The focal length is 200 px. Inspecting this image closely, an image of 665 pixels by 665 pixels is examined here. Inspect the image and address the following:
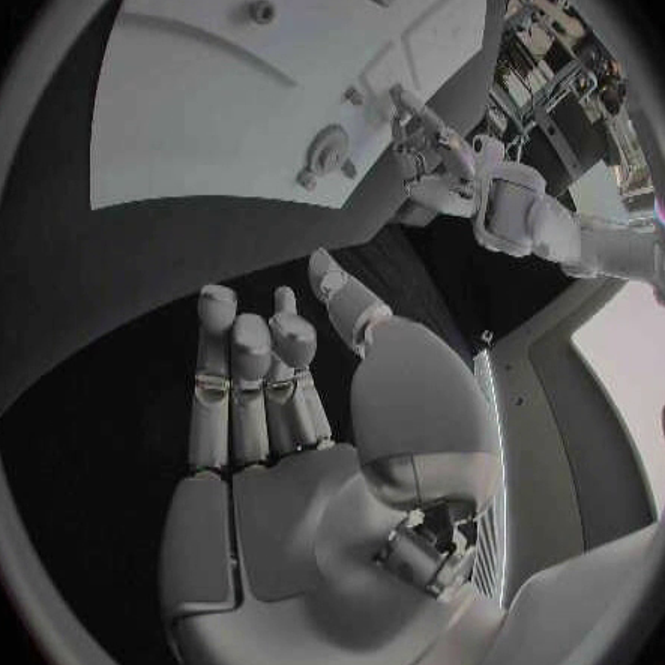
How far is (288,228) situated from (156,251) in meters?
0.219

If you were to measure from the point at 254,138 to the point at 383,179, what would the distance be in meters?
0.372

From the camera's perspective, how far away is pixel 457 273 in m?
2.978

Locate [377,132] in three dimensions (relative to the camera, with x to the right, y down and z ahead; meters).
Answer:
(0.070, -0.251, 0.255)

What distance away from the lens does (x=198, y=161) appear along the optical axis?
0.405ft

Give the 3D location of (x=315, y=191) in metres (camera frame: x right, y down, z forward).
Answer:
(-0.026, -0.176, 0.288)

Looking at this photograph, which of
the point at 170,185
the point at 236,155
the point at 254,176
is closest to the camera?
the point at 170,185

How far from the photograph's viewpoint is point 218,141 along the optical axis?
12.3 centimetres

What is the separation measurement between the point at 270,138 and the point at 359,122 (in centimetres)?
13.2

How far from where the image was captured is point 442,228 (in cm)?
278.0

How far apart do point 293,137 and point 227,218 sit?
105mm

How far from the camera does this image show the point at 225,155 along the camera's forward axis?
139 millimetres

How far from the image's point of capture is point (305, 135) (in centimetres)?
18.2

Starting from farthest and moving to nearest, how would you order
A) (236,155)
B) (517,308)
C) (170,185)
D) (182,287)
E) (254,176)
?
(517,308), (182,287), (254,176), (236,155), (170,185)

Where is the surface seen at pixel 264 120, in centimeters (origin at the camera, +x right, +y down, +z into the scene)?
(-6.1, -15.1, 13.7)

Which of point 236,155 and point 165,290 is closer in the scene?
point 236,155

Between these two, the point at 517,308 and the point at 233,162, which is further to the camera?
the point at 517,308

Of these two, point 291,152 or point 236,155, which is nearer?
point 236,155

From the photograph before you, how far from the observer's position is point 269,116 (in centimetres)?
13.6

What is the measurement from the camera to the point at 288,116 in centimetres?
14.9

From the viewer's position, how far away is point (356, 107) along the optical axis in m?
0.186

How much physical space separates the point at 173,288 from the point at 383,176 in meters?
0.452

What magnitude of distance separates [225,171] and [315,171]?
0.384ft
